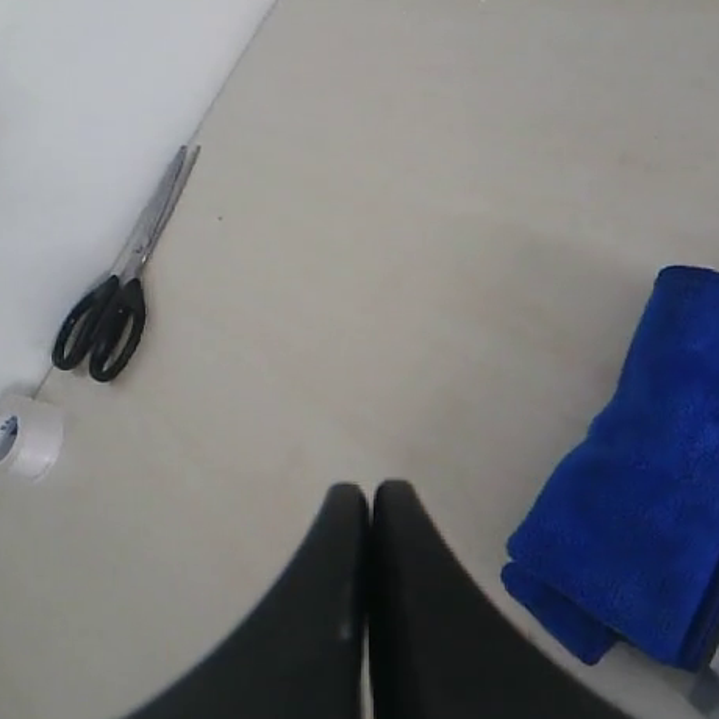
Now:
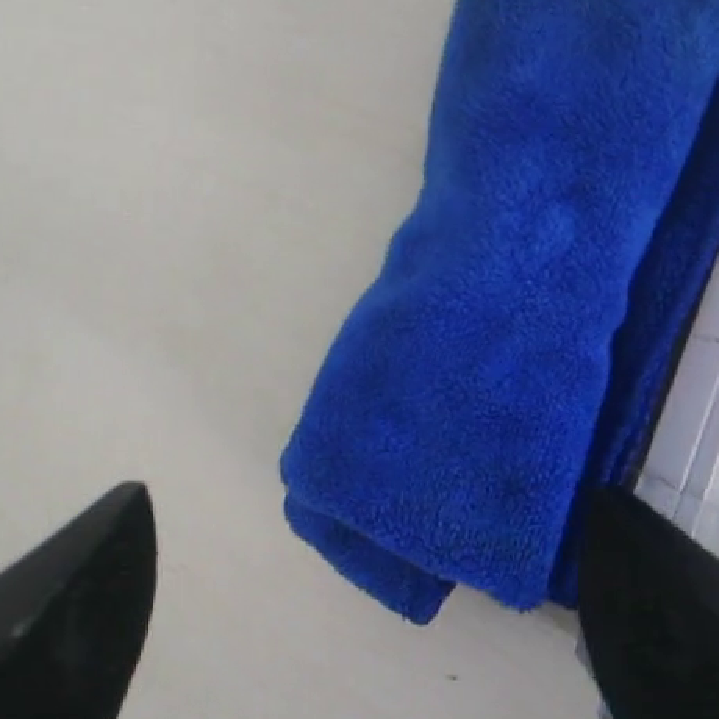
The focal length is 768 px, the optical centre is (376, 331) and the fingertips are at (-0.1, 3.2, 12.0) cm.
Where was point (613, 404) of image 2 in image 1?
out of view
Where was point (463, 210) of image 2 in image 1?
[653, 415]
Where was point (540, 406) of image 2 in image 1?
[688, 537]
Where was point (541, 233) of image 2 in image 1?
[701, 437]
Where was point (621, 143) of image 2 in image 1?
out of view
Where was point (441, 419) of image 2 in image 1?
[623, 534]
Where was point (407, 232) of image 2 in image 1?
[604, 417]
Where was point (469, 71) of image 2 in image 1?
[660, 336]
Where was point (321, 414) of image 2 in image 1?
[543, 517]
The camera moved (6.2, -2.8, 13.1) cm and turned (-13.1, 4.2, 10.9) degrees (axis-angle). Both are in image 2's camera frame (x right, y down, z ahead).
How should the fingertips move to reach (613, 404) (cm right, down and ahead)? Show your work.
In image 1: out of view, so can't triangulate
Estimated depth ≈ 17.1 cm
Right of the camera = (x - centre x) · depth / focal length = (613 - 376) · 17.1 / 768 = 5.3 cm
Down from the camera = (y - centre y) · depth / focal length = (404 - 331) · 17.1 / 768 = 1.6 cm
From the fingertips = (right, down, depth) - fingertips = (5.3, 1.6, 17.1) - (-0.1, 3.2, 12.0) = (5.4, -1.6, 5.1) cm
Is that point where the fingertips would close? no
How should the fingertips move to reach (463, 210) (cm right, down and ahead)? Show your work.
In image 1: (653, 415)
Lens distortion: small
With the camera's turn undone = (653, 415) rotated by (13.1, -4.2, -10.9) degrees = (587, 192)
Parallax in x = 587 - 463 = 124 px
Pixels from centre = 587 - 376 = 211 px
Depth = (focal length · move right - pixels from centre · move ahead) / parallax = (768 · 6.2 - 211 · 13.1) / 124 = (4761.6 - 2764.1) / 124 = 1997.5 / 124 = 16.1 cm
Right of the camera = (x - centre x) · depth / focal length = (463 - 376) · 16.1 / 768 = 1.8 cm
Down from the camera = (y - centre y) · depth / focal length = (210 - 331) · 16.1 / 768 = -2.5 cm
From the fingertips = (right, down, depth) - fingertips = (1.8, -2.5, 16.1) - (-0.1, 3.2, 12.0) = (1.9, -5.7, 4.1) cm
Is that point where the fingertips would close? no
